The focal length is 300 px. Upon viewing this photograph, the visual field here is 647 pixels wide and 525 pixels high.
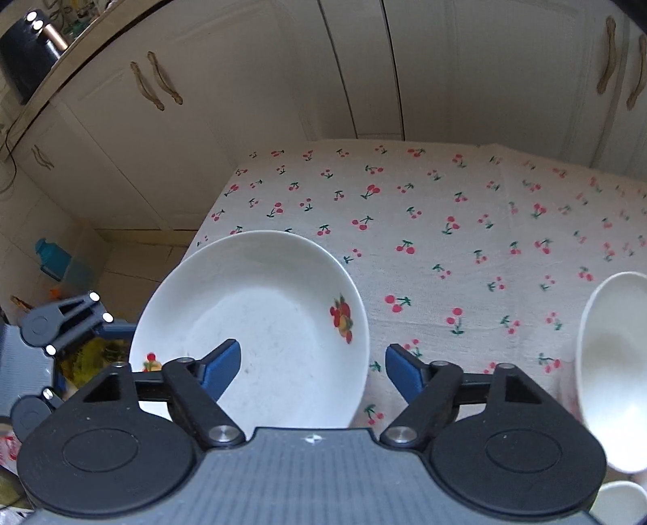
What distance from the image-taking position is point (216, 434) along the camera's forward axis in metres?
0.057

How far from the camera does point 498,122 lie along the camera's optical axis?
1.225 ft

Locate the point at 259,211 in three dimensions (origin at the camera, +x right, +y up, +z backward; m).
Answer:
(-0.051, 0.062, -0.277)

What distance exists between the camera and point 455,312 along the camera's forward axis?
7.08 inches

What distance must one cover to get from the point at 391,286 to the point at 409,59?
14.20 inches

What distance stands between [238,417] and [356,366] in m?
0.092

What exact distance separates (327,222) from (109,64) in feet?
2.058

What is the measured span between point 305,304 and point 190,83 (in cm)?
52.3

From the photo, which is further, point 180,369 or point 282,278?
point 282,278

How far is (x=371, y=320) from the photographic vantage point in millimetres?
195

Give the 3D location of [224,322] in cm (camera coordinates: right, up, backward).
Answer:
(-6.8, -3.5, -22.2)

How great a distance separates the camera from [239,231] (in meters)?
0.272

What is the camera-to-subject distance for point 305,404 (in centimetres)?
17.8

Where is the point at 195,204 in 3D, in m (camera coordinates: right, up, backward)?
(-0.360, 0.222, -0.851)

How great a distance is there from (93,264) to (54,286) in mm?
242

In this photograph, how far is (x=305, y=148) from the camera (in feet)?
1.007

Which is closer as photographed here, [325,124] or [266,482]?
[266,482]

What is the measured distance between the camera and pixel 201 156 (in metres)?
0.650

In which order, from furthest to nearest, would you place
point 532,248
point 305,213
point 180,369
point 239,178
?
point 239,178 → point 305,213 → point 532,248 → point 180,369

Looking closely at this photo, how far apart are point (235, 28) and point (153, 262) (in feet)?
3.406

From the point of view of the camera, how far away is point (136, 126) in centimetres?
58.4

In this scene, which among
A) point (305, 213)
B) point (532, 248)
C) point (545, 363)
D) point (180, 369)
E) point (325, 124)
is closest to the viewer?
point (180, 369)
